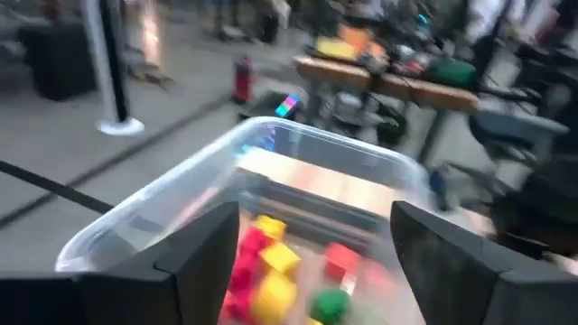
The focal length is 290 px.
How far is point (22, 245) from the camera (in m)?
1.310
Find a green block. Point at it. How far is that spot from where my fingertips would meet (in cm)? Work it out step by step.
Where the fingertips would meet: pixel (318, 216), depth ≈ 11.0 cm
Green block: pixel (330, 305), depth ≈ 28.6 cm
Forward = object depth − fingertip depth = 28.6 − 11.0 = 17.6 cm
Right of the fingertips ≈ 2.8 cm
Down from the fingertips ≈ 11.9 cm
Straight-line distance = √(forward² + right² + down²) = √(17.6² + 2.8² + 11.9²) = 21.4 cm
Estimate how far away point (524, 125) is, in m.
1.694
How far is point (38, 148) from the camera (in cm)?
195.7
